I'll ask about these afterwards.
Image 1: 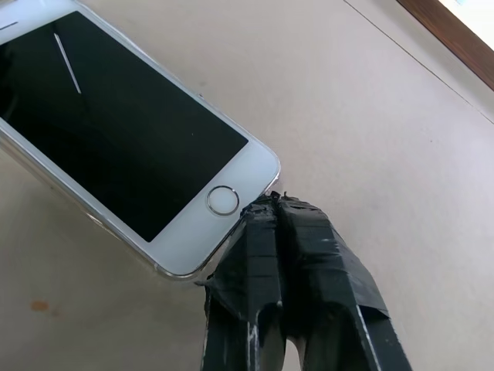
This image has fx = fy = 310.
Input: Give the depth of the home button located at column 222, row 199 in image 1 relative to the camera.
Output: approx. 10.4 centimeters
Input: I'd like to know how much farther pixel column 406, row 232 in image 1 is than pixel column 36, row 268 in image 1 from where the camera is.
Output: approx. 3.6 centimeters
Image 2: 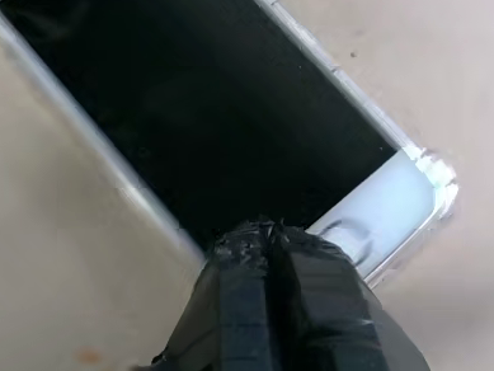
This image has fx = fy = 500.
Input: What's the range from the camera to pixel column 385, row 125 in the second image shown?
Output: approx. 11.7 centimeters
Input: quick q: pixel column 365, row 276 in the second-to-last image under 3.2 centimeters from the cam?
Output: no
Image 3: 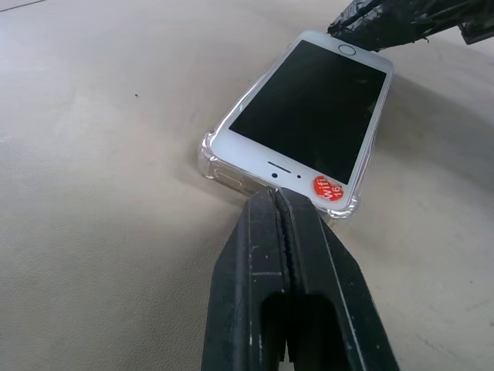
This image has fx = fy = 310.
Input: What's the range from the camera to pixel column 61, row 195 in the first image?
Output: approx. 9.6 centimeters
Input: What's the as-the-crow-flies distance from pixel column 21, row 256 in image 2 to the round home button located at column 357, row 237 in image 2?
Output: approx. 7.1 centimeters
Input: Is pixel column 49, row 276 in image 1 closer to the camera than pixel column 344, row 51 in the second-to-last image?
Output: yes
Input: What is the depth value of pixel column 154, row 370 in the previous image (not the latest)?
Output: approx. 6.3 centimeters
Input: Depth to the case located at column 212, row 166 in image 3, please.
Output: approx. 10.6 centimeters
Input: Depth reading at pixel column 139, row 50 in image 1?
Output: approx. 12.0 centimeters
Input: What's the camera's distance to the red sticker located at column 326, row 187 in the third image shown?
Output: approx. 10.8 centimeters
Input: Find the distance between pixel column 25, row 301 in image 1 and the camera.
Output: approx. 8.4 centimeters
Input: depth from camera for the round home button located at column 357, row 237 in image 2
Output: approx. 10.6 centimeters
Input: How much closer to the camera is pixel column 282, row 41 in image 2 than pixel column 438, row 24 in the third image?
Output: 2.0 centimeters
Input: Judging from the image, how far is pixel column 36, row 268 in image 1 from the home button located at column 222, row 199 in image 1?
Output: approx. 5.9 centimeters
